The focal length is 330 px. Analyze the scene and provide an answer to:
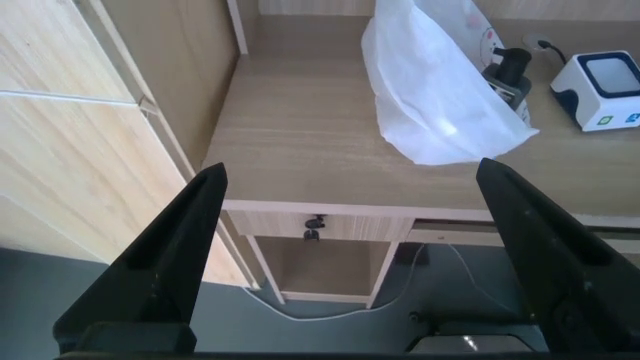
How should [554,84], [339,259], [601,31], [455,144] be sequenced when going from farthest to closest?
1. [339,259]
2. [601,31]
3. [554,84]
4. [455,144]

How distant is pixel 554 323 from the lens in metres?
0.087

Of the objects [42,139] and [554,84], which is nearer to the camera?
[42,139]

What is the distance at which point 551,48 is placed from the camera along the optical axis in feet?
2.022

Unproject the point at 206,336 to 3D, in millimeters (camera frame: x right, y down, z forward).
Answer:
(-328, 446, 1005)

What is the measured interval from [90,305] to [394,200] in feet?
1.299

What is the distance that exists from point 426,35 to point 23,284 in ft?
4.634

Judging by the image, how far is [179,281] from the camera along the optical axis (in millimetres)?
90

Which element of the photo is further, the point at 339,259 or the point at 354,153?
the point at 339,259

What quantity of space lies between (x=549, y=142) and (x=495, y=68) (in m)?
0.158

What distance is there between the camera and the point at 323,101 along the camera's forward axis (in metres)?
0.547

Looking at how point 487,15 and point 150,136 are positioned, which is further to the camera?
point 487,15

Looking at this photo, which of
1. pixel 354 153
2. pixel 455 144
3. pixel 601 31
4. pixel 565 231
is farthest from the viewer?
pixel 601 31

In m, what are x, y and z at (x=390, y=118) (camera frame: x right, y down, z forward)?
(0.103, -0.096, 0.463)

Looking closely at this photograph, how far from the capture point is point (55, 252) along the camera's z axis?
104.3cm

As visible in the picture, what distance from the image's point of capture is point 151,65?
15.56 inches

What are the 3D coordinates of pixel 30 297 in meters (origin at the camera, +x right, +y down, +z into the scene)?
(-0.929, 0.356, 1.095)

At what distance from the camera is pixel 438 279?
1.073 metres

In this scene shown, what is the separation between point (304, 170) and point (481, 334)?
85.5cm

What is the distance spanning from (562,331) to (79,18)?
0.406 metres

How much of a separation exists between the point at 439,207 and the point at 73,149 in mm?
531

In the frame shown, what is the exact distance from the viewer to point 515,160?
1.551ft

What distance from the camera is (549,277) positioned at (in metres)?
0.088
